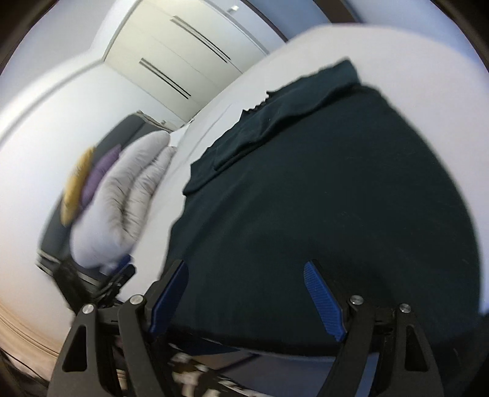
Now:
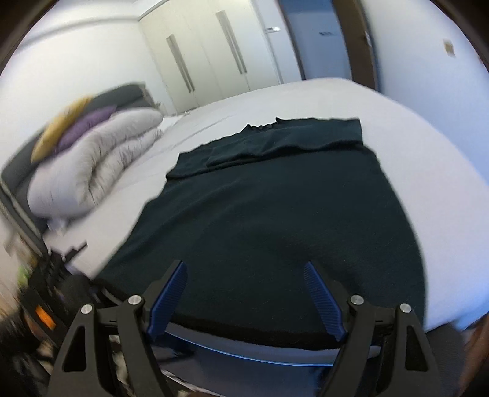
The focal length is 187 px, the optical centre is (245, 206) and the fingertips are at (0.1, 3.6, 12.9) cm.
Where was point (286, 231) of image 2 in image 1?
[295, 225]
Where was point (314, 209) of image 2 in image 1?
[323, 188]
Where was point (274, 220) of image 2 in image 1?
[282, 214]
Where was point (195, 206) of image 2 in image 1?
[210, 218]
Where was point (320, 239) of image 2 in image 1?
[334, 227]
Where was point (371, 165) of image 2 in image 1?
[378, 105]
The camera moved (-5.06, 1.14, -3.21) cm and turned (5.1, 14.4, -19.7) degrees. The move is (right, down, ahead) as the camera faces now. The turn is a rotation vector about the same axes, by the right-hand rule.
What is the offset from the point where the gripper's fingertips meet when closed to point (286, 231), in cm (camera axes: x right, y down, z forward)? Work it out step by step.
In image 1: (295, 225)
Lens distortion: small
Without the rotation = (295, 225) rotated by (-5.1, -14.4, 19.7) degrees = (236, 249)
Parallax in x = 236 - 286 = -50 px
Pixels from centre = 236 - 245 = -9 px
Depth = (focal length × move right - pixels from centre × move ahead) / parallax = (187 × (-5.06) - (-9) × (-3.21)) / (-50) = (-946.22 - 28.89) / (-50) = -975.11 / (-50) = 19.5 cm
Right of the camera = (x - centre x) × depth / focal length = (286 - 245) × 19.5 / 187 = 4.3 cm
Down from the camera = (y - centre y) × depth / focal length = (231 - 206) × 19.5 / 187 = 2.6 cm
Offset = (right, down, depth) - fingertips = (4.3, 2.6, 19.5) - (0.1, 3.6, 12.9) = (4.2, -1.0, 6.6) cm
If I closed now, would that point be between the fingertips? no
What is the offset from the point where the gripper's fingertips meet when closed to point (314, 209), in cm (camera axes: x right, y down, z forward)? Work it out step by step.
In image 1: (323, 188)
Lens distortion: small
Without the rotation = (323, 188) rotated by (-5.1, -14.4, 19.7) degrees = (272, 223)
Parallax in x = 272 - 314 = -42 px
Pixels from centre = 272 - 245 = 27 px
Depth = (focal length × move right - pixels from centre × move ahead) / parallax = (187 × (-5.06) - 27 × (-3.21)) / (-42) = (-946.22 - (-86.67)) / (-42) = -859.55 / (-42) = 20.5 cm
Right of the camera ≈ 7.9 cm
Down from the camera ≈ 0.3 cm
Offset = (right, down, depth) - fingertips = (7.9, 0.3, 20.5) - (0.1, 3.6, 12.9) = (7.8, -3.3, 7.6) cm
If I closed now, would that point be between the fingertips? no
